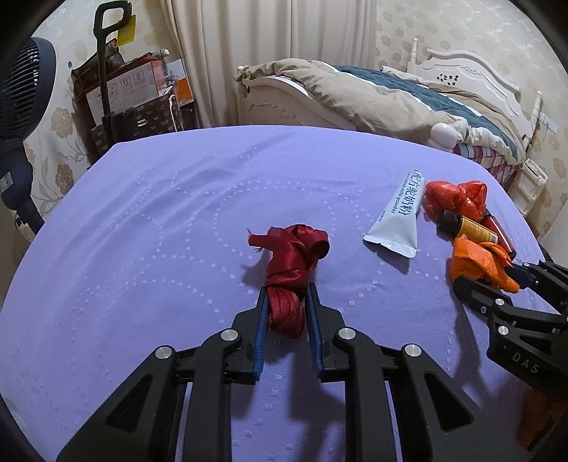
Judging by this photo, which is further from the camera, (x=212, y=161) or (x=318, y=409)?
(x=212, y=161)

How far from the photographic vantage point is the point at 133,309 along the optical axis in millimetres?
120

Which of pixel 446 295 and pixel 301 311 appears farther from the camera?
pixel 446 295

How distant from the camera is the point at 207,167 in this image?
0.234m

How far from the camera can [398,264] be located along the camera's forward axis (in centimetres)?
14.8

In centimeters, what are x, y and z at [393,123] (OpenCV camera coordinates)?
(22.9, -24.7, 37.9)

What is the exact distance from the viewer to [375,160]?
25.2 centimetres

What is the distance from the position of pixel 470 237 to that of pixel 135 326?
0.278 m

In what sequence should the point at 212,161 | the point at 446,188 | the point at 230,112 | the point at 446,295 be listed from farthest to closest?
the point at 230,112 → the point at 212,161 → the point at 446,188 → the point at 446,295

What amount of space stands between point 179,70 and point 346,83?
4.001 ft

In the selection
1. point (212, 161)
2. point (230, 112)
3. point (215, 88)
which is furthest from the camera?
point (230, 112)

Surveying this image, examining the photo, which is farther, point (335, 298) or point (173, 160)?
point (173, 160)

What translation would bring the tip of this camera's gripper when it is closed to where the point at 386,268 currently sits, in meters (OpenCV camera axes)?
(0.073, -0.014, 0.016)

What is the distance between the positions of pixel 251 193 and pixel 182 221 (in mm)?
69

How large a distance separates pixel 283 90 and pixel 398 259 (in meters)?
0.916

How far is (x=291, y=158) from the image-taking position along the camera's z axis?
9.69 inches

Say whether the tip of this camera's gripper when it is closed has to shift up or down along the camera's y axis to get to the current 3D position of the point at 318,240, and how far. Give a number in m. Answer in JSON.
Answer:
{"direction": "up", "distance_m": 0.034}

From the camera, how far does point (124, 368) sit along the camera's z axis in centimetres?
9.1

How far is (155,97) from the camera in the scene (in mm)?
639

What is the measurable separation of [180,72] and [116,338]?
1.616 m

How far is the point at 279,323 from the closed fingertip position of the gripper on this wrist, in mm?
35

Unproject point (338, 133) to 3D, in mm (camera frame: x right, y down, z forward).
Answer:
(82, -167, 309)

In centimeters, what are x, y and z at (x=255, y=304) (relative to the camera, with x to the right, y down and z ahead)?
(-1.9, 4.0, 12.9)

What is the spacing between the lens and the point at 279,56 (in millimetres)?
1345

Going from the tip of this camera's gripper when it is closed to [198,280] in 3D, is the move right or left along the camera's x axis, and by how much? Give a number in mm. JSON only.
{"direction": "left", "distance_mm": 60}

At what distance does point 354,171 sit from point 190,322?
218mm

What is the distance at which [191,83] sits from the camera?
1.210 m
